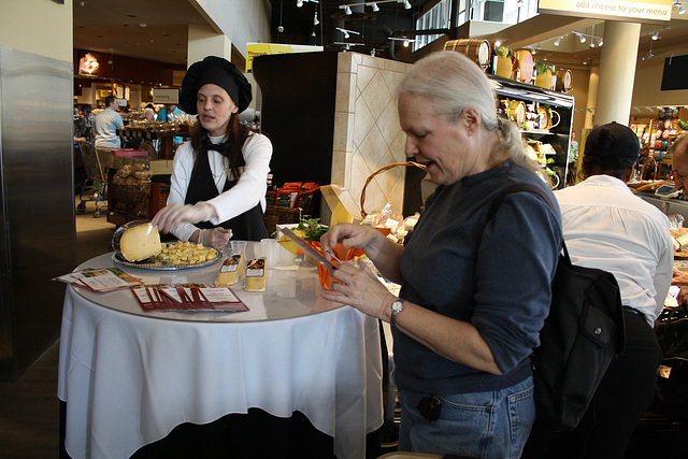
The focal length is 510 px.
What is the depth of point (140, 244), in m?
1.95
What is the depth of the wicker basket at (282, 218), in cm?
457.4
